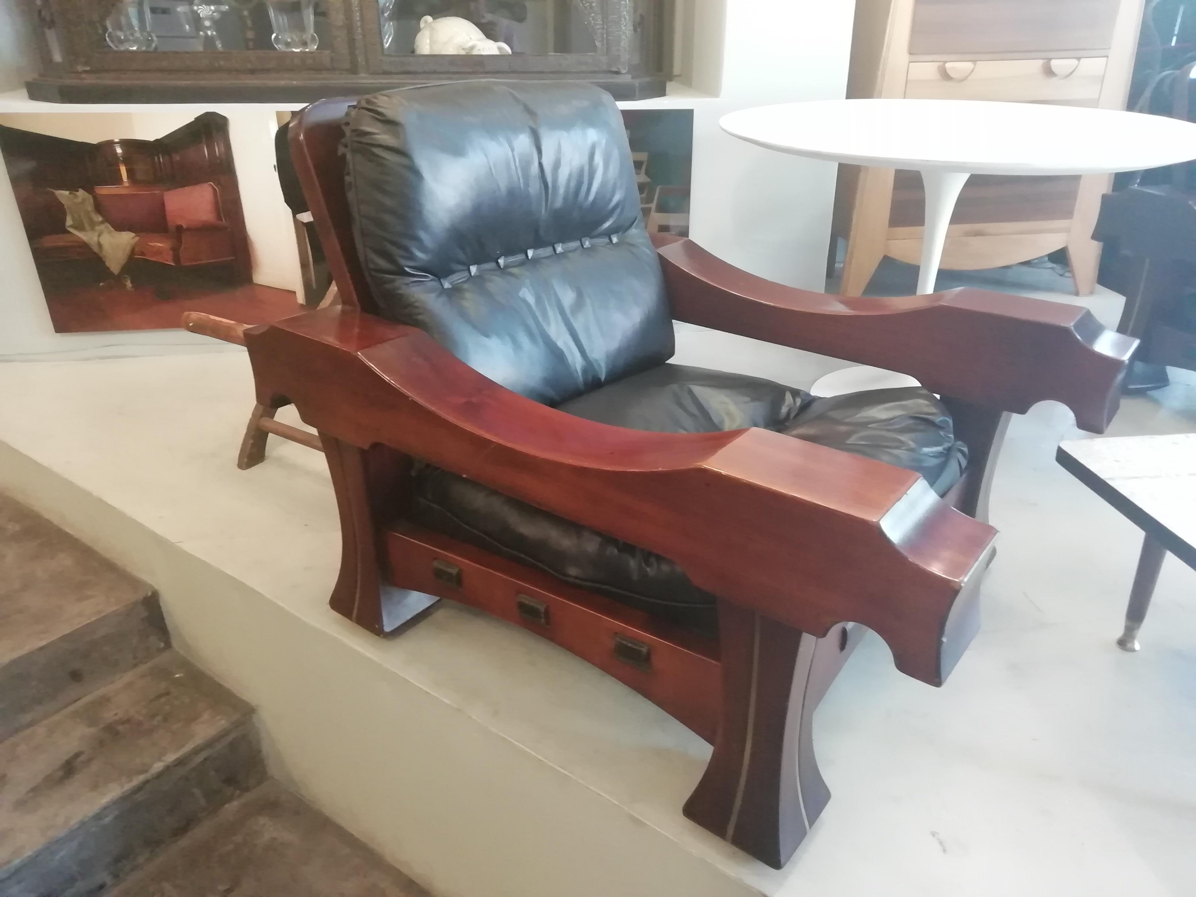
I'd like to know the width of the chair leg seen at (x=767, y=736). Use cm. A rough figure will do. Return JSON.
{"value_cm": 11}
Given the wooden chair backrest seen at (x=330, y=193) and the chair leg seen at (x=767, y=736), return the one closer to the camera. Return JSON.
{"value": "chair leg"}
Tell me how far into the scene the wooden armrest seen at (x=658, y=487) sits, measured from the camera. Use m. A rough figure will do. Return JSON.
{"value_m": 1.29}
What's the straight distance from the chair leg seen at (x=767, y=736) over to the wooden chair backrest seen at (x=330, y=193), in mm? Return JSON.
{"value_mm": 952}
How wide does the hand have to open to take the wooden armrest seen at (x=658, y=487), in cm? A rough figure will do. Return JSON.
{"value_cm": 12}
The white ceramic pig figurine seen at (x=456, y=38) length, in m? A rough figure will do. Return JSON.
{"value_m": 0.23}
